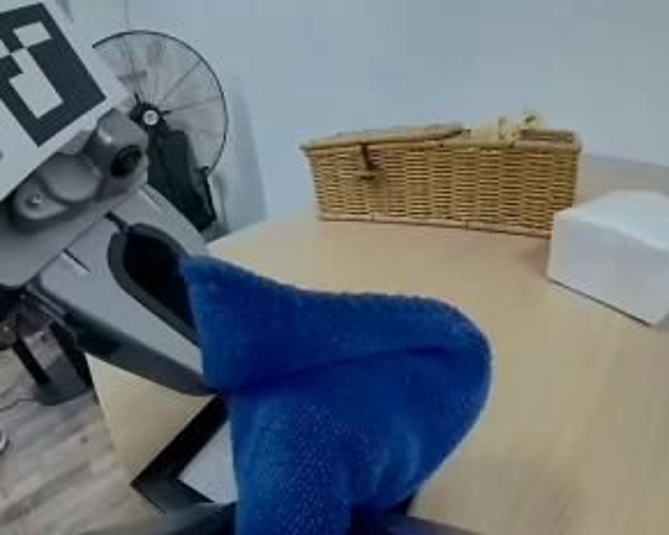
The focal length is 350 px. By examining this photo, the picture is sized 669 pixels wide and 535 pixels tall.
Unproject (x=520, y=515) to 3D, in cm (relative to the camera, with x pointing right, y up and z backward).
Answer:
(7.3, -8.9, -10.3)

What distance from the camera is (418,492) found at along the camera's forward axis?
0.119 m

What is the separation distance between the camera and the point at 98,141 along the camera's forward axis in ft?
0.420

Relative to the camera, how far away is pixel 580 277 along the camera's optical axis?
0.756 ft

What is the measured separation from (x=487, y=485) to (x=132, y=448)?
0.179 m

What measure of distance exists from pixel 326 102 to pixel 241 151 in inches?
28.57

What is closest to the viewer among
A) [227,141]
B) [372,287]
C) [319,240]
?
[372,287]

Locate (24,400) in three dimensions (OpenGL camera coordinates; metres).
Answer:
(-1.834, -0.701, -1.498)

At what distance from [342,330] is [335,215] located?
0.377 m

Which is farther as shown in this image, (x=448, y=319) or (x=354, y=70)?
(x=354, y=70)

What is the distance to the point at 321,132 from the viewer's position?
1414 mm

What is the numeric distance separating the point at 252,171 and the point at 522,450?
1.927 m

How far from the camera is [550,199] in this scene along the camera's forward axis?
316mm

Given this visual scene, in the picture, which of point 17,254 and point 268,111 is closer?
point 17,254

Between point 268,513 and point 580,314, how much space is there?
0.234 metres

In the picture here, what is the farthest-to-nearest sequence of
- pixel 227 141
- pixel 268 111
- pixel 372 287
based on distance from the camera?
pixel 227 141, pixel 268 111, pixel 372 287

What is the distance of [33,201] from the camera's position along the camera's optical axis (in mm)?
106

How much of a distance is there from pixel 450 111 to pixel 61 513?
1.907m

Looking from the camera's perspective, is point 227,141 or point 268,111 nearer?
point 268,111

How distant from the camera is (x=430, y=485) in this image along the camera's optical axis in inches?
4.79

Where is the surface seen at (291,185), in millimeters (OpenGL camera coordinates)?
(-201, 399, -1701)

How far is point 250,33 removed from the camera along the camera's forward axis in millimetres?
1457

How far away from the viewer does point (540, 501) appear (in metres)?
0.107
